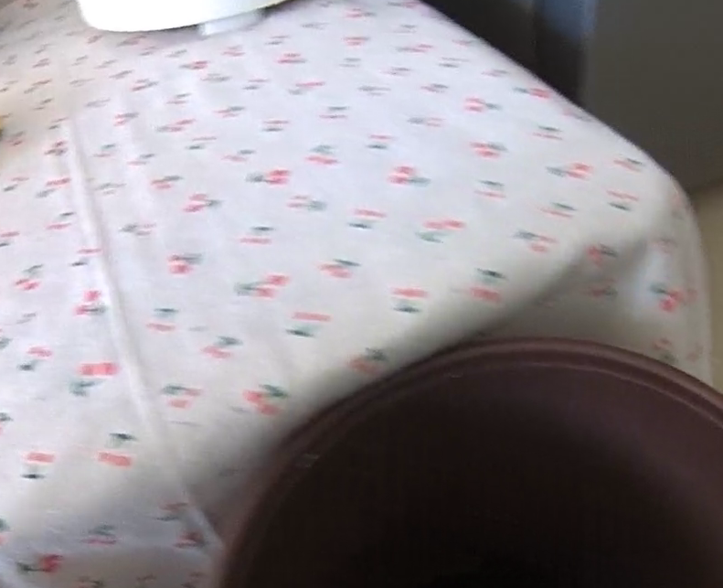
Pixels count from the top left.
Q: Pixel (44,60) — depth (cm)? Round it. Leave out the unit.
A: 46
Q: Compared with pixel (689,349), is the brown bin at (713,526) closer to the camera? Write 1 for yes and 0 for no.
A: 1
Q: Please verify whether the lens is less than 80 cm from pixel (106,60). Write 1 for yes and 0 for no.
A: 1
Q: Find the distance between pixel (689,349) and the brown bin at (713,526). Use cm. Round it. Leave out the unit.
A: 10
